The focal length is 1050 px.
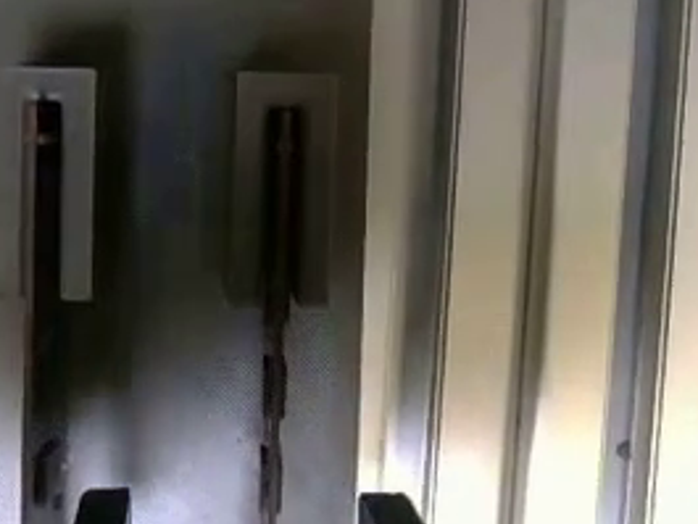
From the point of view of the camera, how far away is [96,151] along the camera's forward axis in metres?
0.154

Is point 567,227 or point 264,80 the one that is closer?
point 264,80

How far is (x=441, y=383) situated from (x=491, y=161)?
40 mm

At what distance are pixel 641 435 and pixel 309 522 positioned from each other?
0.203 ft

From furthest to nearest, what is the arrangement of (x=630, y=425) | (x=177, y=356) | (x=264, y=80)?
(x=630, y=425), (x=177, y=356), (x=264, y=80)

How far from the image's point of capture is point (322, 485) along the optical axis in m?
0.186

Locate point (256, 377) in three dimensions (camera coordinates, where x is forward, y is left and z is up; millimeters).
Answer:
(181, 16, -20)

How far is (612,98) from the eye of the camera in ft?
0.625

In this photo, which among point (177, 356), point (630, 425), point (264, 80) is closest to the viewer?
point (264, 80)

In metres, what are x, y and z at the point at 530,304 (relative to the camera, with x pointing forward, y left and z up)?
(0.193, -0.031, -0.007)

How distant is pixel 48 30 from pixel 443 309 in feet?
0.276

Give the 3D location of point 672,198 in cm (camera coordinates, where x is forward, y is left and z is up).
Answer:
(19.5, -5.6, 1.2)

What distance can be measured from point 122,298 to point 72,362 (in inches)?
0.55

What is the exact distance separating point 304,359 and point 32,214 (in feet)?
0.184

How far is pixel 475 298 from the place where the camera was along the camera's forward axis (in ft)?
0.626

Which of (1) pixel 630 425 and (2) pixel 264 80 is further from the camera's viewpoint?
(1) pixel 630 425

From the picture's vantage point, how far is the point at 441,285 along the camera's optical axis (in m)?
0.189

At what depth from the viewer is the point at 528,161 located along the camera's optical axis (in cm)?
18.9

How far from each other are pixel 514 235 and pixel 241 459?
62mm

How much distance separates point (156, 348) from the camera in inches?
6.97

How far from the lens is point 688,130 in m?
0.193

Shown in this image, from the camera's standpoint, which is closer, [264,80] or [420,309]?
[264,80]

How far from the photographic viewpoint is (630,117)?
0.191 m
